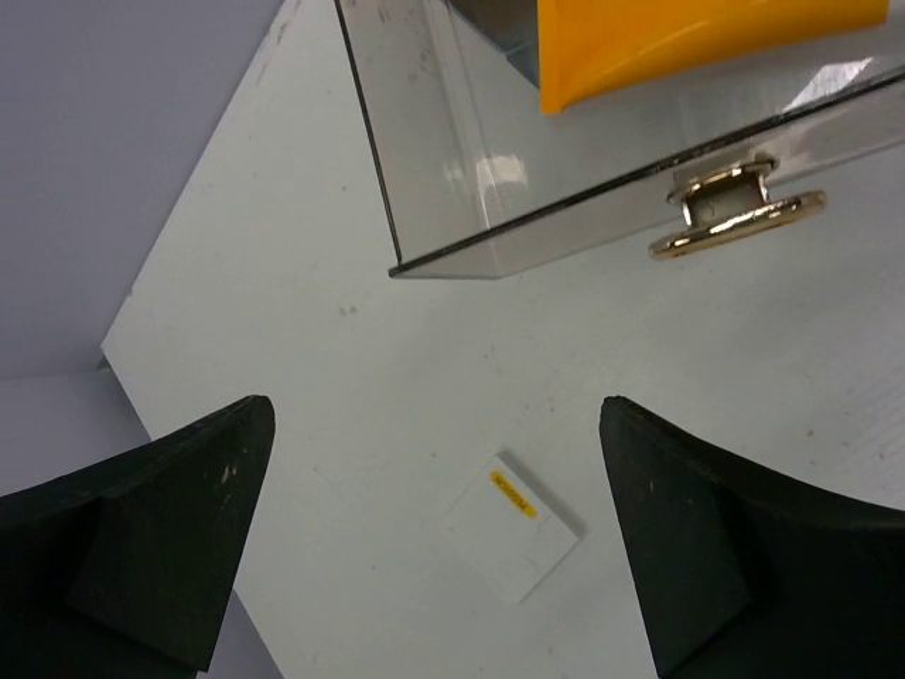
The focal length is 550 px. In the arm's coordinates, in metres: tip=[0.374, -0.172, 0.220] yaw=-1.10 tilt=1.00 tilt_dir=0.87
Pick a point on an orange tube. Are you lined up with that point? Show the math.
Orange tube: pixel (601, 45)
Spot straight below the gripper: (634, 371)
Error right in the image ≈ 0.034 m (as if seen from straight overhead; perspective puts the point's pixel left of the landing spot)
Error up in the image ≈ 0.108 m
Image right, in the arm's axes = (cos(yaw), sin(yaw)) = (cos(-1.10), sin(-1.10)) = (0.454, -0.891)
Image up, in the arm's axes = (-sin(yaw), cos(yaw)) = (0.891, 0.454)
Move = error right × image right + error up × image up = 0.034 × (0.454, -0.891) + 0.108 × (0.891, 0.454) = (0.112, 0.019) m
Target = tip + move = (0.374, -0.172) + (0.112, 0.019) = (0.486, -0.153) m
Distance to move = √(0.112² + 0.019²) = 0.114 m
Lined up (within 0.02 m)? 0.114 ≥ 0.02, so no
